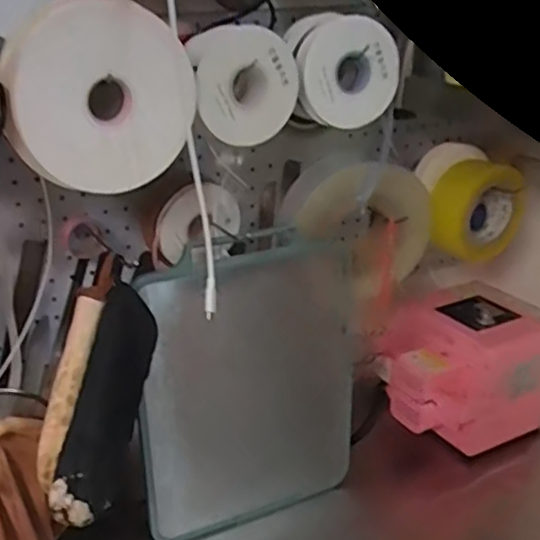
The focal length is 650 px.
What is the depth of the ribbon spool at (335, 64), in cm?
64.6
